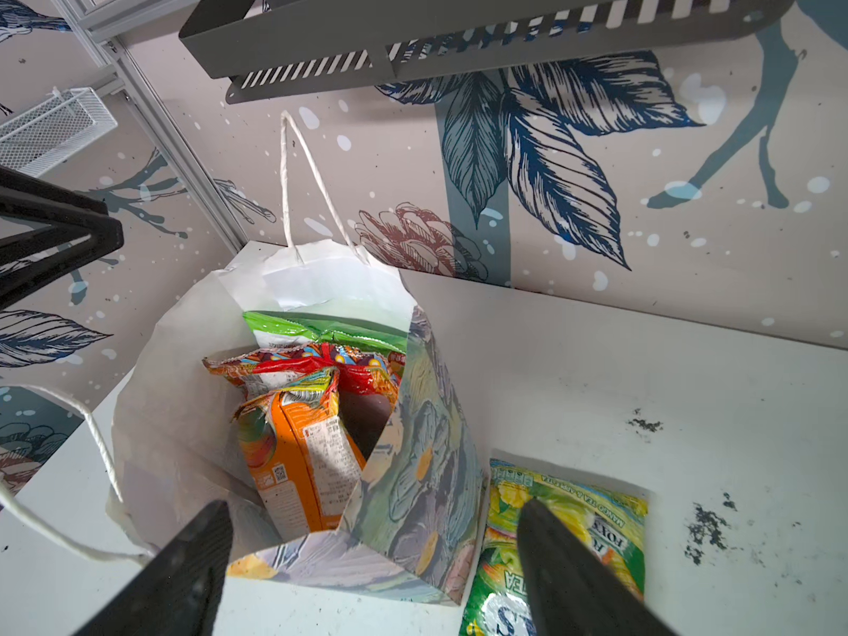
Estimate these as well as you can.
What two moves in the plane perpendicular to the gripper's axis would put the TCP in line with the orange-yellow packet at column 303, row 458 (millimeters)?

Left by 54 millimeters, down by 123 millimeters.

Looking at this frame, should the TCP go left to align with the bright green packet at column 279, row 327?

Yes.

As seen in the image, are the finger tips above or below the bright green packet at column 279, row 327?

Below.

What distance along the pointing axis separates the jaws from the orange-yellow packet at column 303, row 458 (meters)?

Around 0.132 meters.

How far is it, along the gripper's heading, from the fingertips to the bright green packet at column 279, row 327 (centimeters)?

Around 20.5 centimeters.

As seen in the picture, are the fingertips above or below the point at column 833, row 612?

Above.

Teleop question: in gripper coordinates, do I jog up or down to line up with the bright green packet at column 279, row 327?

Down.

